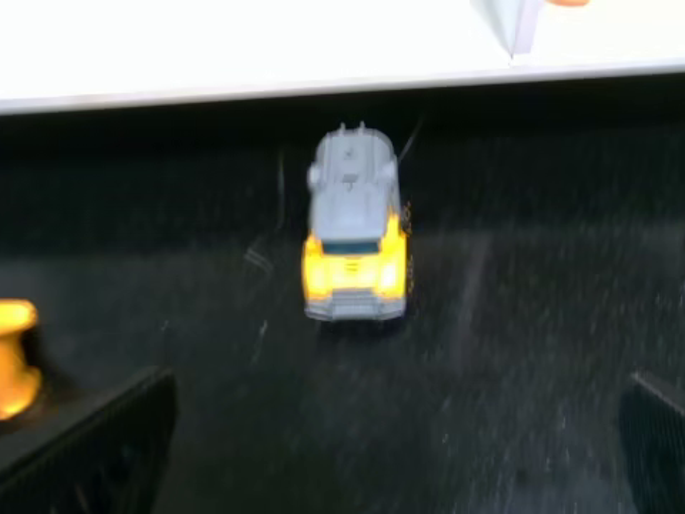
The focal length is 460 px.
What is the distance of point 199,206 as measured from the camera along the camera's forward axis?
356 mm

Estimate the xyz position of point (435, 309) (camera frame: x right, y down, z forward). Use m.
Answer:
(0.058, 0.032, 0.285)

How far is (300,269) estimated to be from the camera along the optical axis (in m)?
0.31

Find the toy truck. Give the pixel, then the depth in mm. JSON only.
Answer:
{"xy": [354, 226], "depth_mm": 241}

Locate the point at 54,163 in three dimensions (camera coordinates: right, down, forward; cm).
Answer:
(-24.3, -7.9, 40.3)

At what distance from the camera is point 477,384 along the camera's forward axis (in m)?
0.25

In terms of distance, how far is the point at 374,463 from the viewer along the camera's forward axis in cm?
23.6

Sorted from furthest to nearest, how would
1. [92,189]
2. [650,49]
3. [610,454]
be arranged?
[92,189]
[650,49]
[610,454]

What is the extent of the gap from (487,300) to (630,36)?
0.18 meters

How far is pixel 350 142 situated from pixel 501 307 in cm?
13.7

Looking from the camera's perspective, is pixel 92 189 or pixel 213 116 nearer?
pixel 92 189

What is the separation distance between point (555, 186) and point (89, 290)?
33.8 cm

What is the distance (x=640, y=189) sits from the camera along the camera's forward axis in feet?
1.07

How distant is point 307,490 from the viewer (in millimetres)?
232

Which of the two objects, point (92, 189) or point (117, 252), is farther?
point (92, 189)

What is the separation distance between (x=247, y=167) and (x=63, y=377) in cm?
19.4

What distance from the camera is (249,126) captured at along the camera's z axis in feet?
1.34

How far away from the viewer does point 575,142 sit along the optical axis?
14.18 inches
